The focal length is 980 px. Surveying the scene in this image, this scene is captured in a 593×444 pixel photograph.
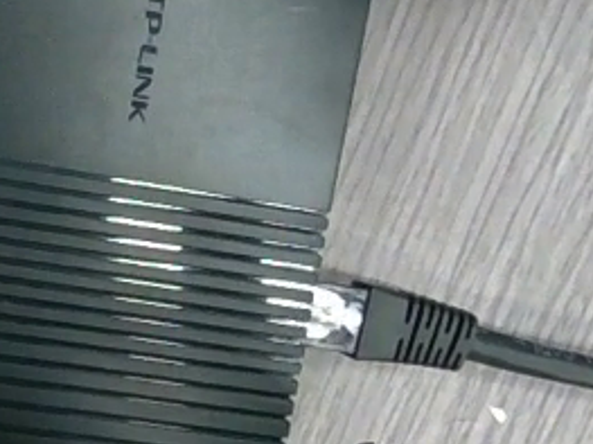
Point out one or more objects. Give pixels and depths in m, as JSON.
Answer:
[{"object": "plug", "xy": [391, 332], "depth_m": 0.177}, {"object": "black switch", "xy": [143, 138], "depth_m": 0.153}]

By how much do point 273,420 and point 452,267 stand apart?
0.05m

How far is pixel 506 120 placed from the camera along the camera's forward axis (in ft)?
0.65

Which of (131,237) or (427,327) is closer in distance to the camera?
(131,237)

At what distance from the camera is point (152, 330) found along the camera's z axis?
154 millimetres

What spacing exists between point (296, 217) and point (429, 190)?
0.139ft

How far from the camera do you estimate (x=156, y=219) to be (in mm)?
154

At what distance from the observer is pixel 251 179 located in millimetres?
159

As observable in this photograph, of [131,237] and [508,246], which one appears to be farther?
[508,246]

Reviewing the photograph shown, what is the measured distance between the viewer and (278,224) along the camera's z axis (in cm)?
16.0

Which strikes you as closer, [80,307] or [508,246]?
[80,307]

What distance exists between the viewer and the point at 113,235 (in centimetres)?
15.3

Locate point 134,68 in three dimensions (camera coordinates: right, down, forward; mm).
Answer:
(-25, -24, 152)

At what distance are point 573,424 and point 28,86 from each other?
0.13 meters

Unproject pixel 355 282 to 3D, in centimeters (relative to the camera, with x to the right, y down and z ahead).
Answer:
(1.0, 1.1, 18.0)

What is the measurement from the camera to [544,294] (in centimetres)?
20.3

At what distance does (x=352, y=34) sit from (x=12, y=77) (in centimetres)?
5.4

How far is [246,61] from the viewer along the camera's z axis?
0.16m
